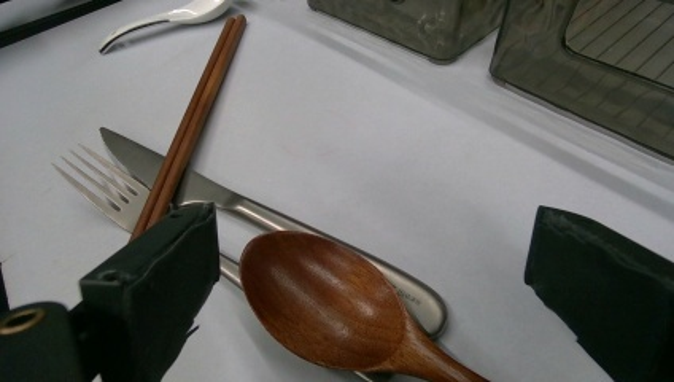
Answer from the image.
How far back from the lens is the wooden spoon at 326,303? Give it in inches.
4.8 in.
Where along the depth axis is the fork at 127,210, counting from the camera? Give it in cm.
18.0 cm.
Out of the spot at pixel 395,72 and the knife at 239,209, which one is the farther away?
The spot at pixel 395,72.
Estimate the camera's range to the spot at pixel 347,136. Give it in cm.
19.6 cm.
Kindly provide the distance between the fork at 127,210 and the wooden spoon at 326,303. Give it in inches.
4.9 in.
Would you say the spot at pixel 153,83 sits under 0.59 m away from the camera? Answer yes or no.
Yes.
